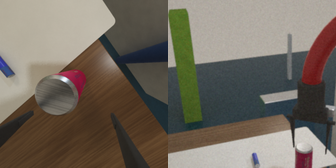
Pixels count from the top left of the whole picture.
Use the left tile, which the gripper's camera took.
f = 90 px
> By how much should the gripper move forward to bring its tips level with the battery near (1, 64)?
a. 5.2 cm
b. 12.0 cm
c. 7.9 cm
b. 12.0 cm
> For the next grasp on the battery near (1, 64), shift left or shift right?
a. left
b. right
a. left
